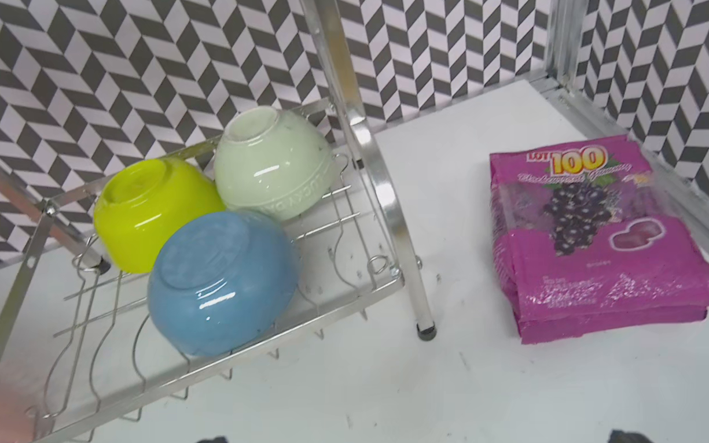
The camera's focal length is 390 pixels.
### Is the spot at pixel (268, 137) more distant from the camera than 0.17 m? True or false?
True.

